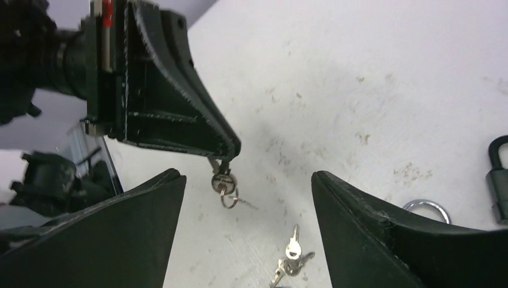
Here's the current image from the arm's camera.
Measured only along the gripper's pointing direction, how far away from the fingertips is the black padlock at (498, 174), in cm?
5.2cm from the fingertips.

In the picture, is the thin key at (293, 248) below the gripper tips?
Yes.

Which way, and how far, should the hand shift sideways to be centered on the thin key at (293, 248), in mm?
54mm to the right, more or less.

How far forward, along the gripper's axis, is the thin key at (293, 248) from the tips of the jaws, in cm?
Estimated 2.3cm.

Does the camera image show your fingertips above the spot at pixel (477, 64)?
No.

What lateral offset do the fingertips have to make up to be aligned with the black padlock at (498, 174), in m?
My estimate is 0.236m to the right.

